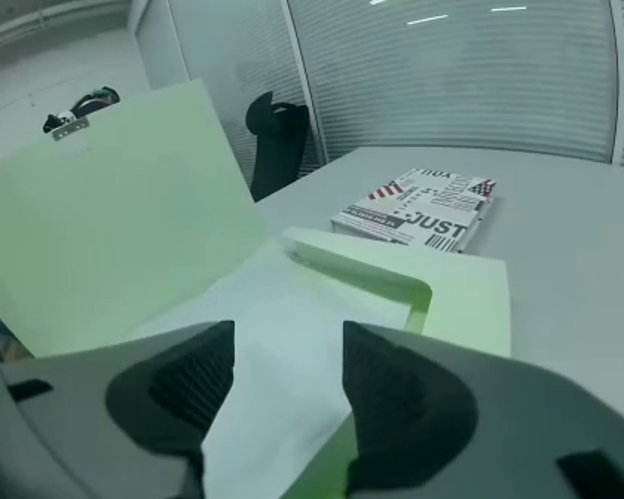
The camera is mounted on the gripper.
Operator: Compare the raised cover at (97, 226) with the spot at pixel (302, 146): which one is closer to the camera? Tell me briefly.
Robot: Pretty sure it's the raised cover at (97, 226).
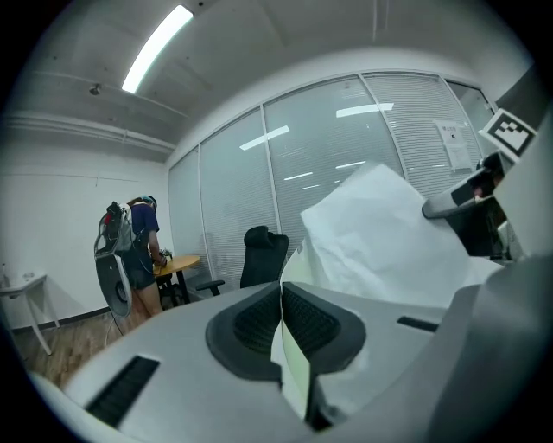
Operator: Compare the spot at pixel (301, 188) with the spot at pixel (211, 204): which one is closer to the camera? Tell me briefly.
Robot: Pretty sure it's the spot at pixel (301, 188).
